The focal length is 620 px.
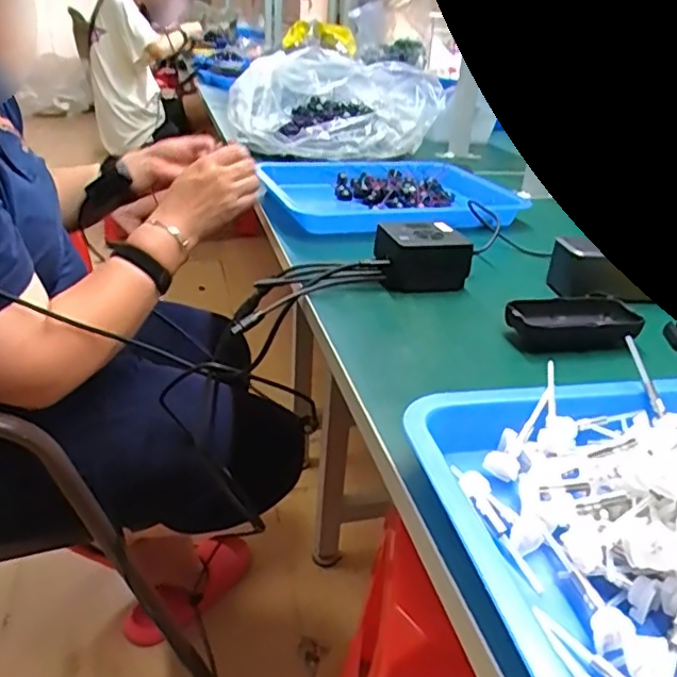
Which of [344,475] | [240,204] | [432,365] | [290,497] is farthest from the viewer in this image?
[290,497]

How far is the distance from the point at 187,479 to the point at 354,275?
36.1 cm

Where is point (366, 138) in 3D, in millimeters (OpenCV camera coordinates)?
(49, -344, 1075)

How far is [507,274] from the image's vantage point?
663mm

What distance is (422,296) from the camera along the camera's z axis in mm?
597

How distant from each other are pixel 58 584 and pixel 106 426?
0.612 m

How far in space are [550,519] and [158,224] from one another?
0.578 metres

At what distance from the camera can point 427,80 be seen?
1.124 m

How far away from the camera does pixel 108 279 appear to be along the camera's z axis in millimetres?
682

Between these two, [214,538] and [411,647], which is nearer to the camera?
[411,647]

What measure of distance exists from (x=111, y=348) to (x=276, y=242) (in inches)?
9.36

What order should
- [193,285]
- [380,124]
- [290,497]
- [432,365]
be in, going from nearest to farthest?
[432,365] < [380,124] < [290,497] < [193,285]

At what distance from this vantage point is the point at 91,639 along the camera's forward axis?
1.094 metres

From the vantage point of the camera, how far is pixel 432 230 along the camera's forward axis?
626 millimetres

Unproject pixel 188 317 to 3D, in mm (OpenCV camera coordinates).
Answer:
(-271, -38, 1130)

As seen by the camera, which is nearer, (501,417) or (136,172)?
(501,417)

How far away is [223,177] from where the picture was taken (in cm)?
71.1

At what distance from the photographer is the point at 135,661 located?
1045 millimetres

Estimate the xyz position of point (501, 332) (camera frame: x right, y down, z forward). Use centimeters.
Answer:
(14.1, -0.5, 53.7)

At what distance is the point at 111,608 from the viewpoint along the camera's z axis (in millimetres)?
1134

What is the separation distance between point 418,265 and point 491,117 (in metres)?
0.890

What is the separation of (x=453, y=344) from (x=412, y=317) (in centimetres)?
5.6

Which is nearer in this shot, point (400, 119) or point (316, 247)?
point (316, 247)
